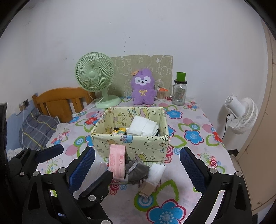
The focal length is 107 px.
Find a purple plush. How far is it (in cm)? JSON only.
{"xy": [142, 86], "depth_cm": 56.8}
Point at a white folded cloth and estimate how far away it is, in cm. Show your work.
Location: (143, 126)
Opposite edges: (129, 125), (158, 127)
Span in the image = √((158 − 129)² + (127 − 125)²) = 29 px
Physical span ≈ 9.1 cm
Distance = focal length × physical span / span in the image = 107 × 9.1 / 29 = 33.6 cm
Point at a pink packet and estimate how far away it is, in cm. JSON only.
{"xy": [117, 162], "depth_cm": 23.8}
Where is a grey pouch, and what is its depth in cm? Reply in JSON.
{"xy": [136, 172], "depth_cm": 22.4}
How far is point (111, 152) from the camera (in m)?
0.24
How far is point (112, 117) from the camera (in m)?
0.38
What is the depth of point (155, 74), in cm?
62.8
